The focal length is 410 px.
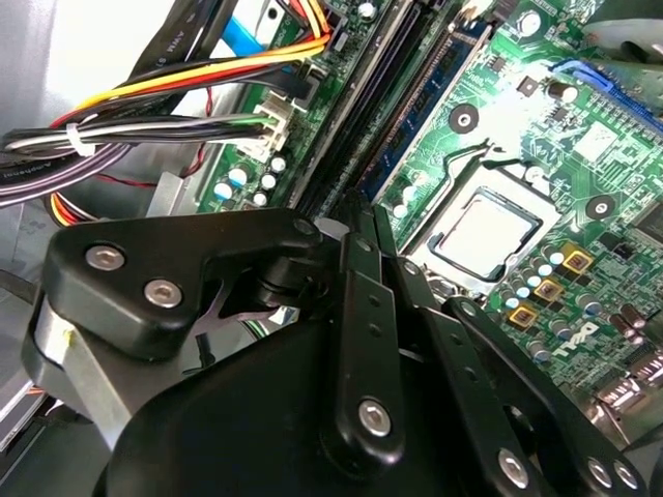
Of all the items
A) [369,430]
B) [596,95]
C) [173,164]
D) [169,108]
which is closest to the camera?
[369,430]

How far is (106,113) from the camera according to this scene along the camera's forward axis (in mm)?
120

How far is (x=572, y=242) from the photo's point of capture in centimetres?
18.7

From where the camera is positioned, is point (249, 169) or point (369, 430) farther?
point (249, 169)

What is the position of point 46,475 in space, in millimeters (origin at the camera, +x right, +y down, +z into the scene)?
(-132, 108, 189)

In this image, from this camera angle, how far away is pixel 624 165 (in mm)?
170

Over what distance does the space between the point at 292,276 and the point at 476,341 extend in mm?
54

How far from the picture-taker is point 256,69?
0.391ft

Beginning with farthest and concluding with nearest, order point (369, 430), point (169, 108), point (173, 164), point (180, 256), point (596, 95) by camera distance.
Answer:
point (173, 164), point (596, 95), point (169, 108), point (180, 256), point (369, 430)

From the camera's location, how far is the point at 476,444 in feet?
0.227

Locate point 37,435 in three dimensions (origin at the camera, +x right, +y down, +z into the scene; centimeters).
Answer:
(-13.7, 8.9, 18.9)

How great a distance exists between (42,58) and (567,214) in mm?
243

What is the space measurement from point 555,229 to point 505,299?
0.040m

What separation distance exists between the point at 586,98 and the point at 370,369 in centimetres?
14.8

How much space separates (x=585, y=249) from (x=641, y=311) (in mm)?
51

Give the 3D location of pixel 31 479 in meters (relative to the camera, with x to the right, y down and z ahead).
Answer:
(-0.135, 0.106, 0.184)

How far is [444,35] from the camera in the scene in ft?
0.476

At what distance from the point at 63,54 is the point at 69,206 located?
2.71 inches

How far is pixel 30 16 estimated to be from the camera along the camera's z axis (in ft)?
0.563

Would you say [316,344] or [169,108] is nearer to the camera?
[316,344]

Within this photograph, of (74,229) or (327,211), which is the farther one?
(327,211)

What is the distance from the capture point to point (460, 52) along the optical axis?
14.4 cm

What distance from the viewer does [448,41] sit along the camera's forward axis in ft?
0.480
